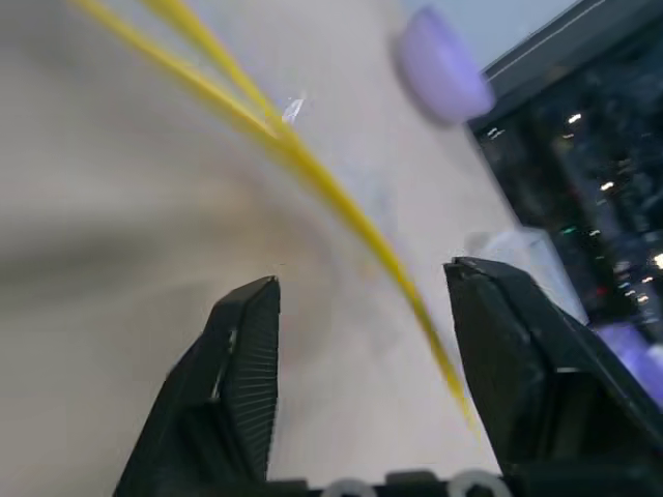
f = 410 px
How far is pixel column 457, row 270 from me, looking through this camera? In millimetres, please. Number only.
94
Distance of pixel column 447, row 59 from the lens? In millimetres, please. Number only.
387
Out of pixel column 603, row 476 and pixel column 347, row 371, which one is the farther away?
pixel column 347, row 371
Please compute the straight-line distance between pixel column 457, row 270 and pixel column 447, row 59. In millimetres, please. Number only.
358
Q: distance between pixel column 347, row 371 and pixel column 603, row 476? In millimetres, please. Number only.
136
